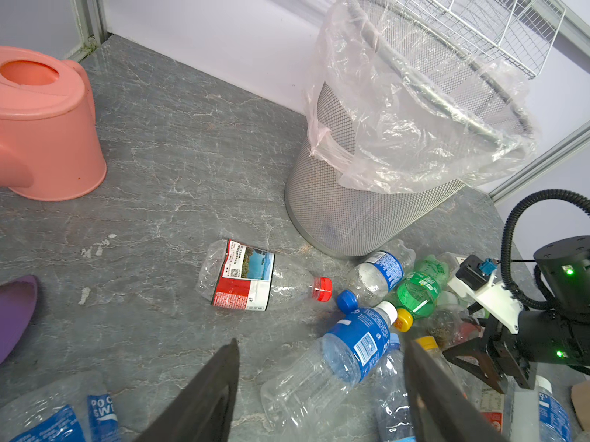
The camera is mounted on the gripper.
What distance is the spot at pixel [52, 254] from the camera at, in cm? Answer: 29.7
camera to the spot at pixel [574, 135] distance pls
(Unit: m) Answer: 0.638
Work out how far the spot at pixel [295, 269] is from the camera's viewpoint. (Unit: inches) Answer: 13.2
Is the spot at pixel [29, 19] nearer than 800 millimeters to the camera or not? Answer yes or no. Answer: Yes.
